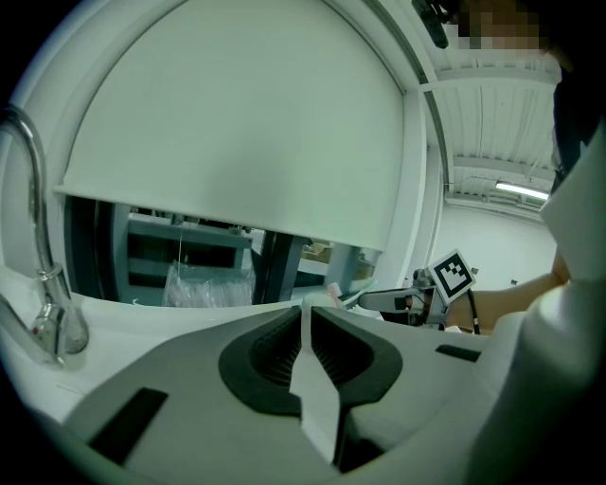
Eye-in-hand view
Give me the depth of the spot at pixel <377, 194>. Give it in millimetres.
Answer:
779 mm
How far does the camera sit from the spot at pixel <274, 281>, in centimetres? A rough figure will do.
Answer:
63 cm
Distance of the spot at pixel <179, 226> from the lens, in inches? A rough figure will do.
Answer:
27 in
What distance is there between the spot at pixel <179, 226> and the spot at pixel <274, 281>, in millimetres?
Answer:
676 mm
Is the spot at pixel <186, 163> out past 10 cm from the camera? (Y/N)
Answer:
Y
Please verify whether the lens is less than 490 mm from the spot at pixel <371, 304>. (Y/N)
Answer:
Y
